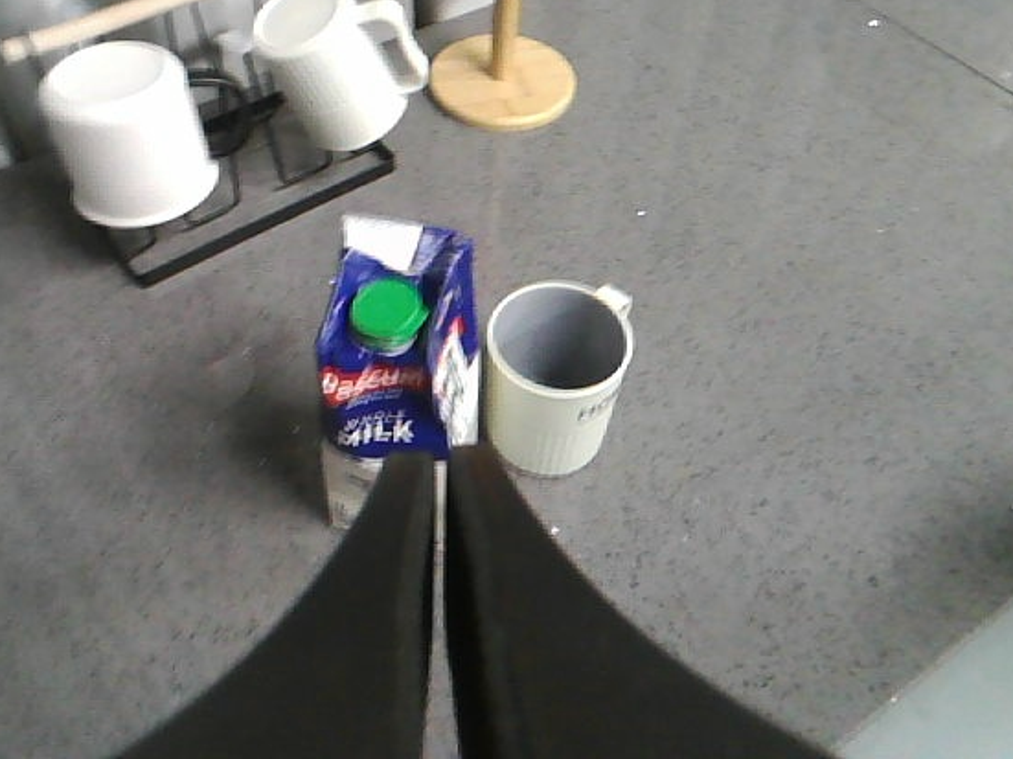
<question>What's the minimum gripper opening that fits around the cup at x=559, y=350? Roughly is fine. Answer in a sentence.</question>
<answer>Width-wise, the cup at x=559, y=350 comes in at 77 millimeters.</answer>
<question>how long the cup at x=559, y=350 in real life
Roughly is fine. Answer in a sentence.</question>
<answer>The overall length of the cup at x=559, y=350 works out to 119 millimeters.</answer>
